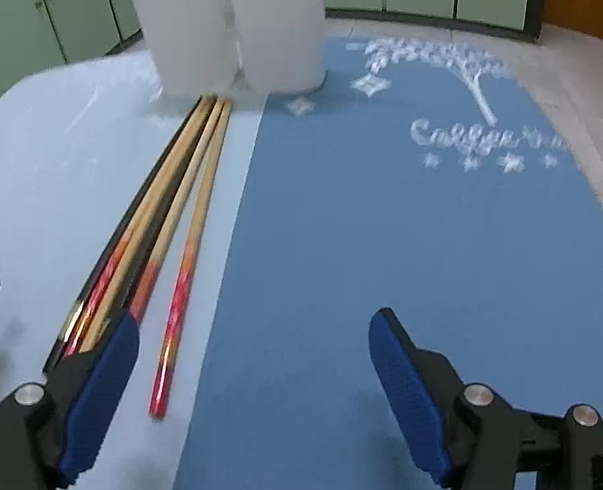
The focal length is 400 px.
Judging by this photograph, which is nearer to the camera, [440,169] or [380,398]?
[380,398]

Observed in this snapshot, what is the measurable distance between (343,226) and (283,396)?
0.09 m

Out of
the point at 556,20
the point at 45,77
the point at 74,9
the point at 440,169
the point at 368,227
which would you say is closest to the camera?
the point at 368,227

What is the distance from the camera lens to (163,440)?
0.14 m

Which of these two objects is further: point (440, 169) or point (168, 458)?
point (440, 169)

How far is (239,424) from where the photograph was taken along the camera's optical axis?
0.466ft

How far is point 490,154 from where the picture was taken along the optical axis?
0.24 metres

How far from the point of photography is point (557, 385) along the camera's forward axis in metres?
0.14

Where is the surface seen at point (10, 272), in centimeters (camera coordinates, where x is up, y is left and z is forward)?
(-2.0, 17.2, 19.3)

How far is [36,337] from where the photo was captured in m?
0.17

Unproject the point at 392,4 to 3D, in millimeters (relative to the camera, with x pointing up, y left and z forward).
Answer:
(1184, -491, 1720)

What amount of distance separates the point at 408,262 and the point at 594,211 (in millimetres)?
134

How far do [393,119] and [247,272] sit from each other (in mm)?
157

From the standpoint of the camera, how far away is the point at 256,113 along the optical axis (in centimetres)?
28.2

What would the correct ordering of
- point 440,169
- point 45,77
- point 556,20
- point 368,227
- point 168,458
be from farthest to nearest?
point 556,20 → point 45,77 → point 440,169 → point 368,227 → point 168,458

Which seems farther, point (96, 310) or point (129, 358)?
point (96, 310)

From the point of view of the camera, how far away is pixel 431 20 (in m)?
1.73

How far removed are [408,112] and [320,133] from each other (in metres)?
0.07

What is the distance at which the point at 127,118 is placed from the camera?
0.29 m

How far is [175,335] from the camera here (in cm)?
16.6

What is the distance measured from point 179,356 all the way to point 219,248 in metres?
0.06

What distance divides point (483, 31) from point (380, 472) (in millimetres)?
2129

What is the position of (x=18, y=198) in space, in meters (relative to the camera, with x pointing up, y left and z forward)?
(0.031, 0.205, 0.238)
